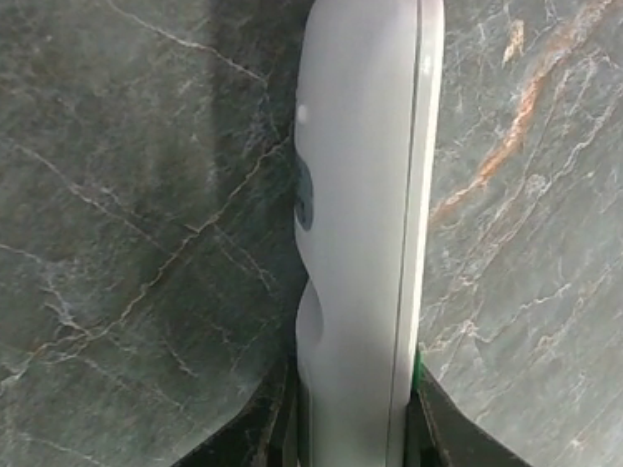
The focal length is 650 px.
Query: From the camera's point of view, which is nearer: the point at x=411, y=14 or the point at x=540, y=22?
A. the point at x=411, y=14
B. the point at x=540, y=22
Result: A
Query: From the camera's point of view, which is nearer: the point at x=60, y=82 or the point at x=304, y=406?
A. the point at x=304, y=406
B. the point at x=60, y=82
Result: B
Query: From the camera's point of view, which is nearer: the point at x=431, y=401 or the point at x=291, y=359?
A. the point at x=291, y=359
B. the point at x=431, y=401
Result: B
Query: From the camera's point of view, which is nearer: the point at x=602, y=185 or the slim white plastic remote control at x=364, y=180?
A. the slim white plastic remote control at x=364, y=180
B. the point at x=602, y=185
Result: A
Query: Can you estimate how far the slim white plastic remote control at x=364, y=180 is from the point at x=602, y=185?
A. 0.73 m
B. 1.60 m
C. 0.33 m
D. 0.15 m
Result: D
